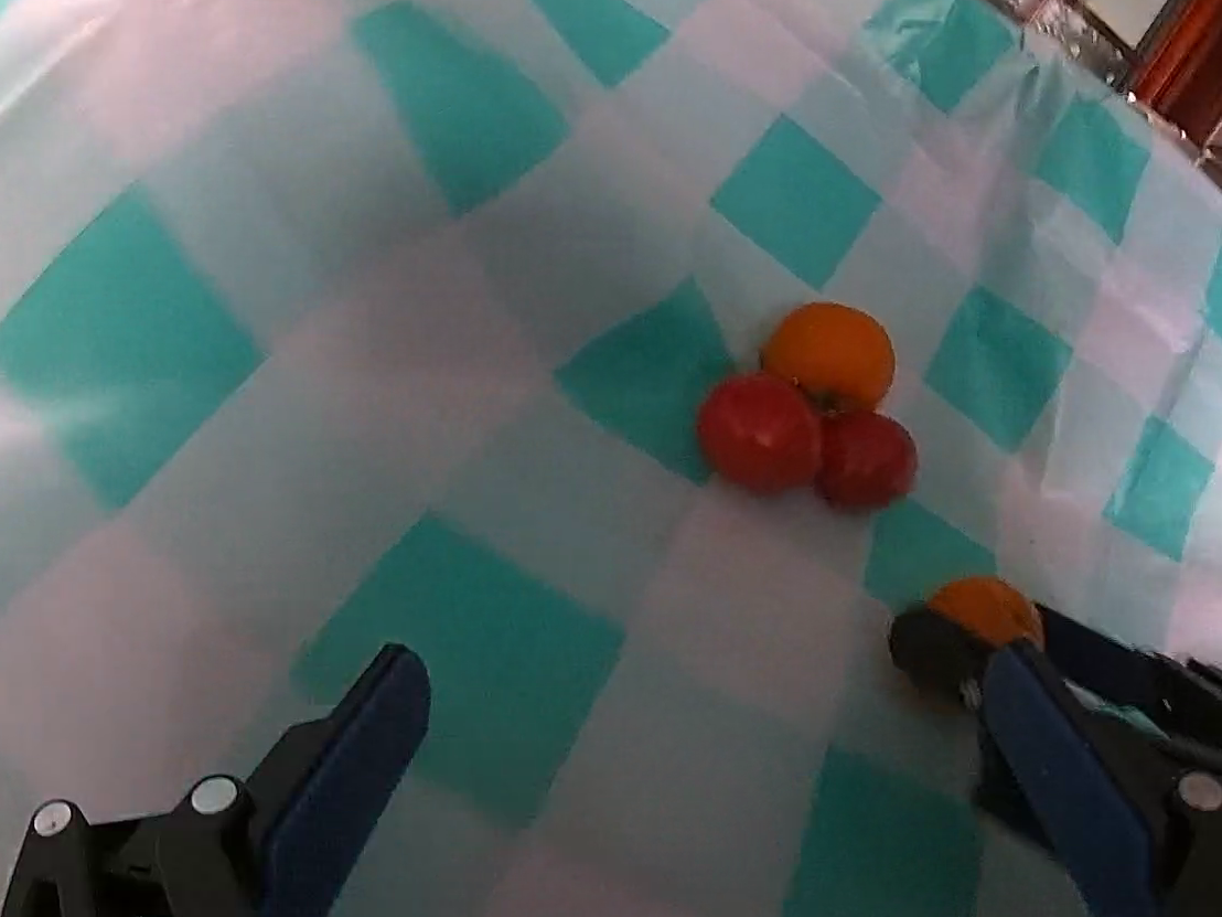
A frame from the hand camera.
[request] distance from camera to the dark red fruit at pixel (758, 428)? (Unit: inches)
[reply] 7.6 in
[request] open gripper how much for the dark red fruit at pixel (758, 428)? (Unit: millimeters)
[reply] 38 mm
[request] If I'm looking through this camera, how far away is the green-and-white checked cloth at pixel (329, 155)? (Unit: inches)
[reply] 4.8 in
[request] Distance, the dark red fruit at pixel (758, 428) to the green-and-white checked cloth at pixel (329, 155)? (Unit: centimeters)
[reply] 13.3 cm
